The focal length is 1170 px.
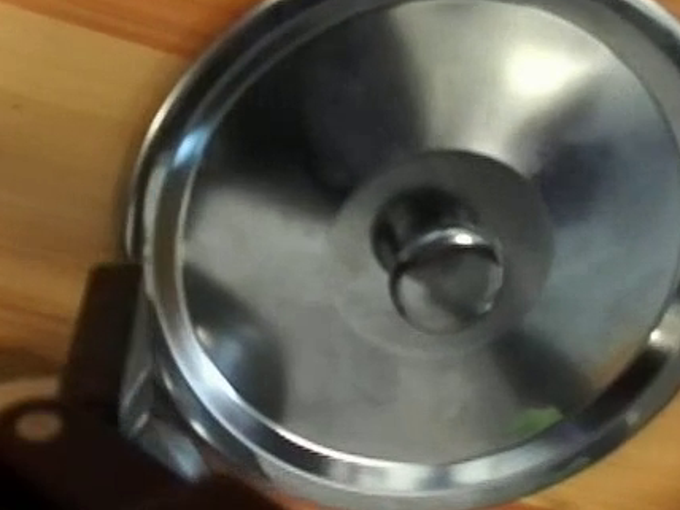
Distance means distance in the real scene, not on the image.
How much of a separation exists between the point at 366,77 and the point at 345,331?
0.042 metres

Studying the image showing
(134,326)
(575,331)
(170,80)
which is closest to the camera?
(134,326)

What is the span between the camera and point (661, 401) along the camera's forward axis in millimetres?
201

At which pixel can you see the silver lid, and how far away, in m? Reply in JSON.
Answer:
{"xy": [285, 239], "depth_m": 0.180}

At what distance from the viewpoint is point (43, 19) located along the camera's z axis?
162 mm

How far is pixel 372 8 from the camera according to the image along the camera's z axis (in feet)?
0.546

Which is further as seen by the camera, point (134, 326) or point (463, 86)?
point (463, 86)

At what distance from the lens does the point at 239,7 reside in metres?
0.165

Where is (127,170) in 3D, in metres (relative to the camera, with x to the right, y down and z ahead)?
(-0.032, -0.013, 0.174)

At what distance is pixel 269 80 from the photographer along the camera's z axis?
0.169 m

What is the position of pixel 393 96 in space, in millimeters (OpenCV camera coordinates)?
(8, -24, 172)

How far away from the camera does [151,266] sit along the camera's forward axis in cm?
17.9

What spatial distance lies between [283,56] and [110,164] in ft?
0.101

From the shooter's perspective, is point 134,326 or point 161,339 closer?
point 134,326

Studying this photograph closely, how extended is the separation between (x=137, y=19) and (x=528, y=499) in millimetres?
108

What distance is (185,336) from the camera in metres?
0.184

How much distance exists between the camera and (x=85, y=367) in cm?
12.6
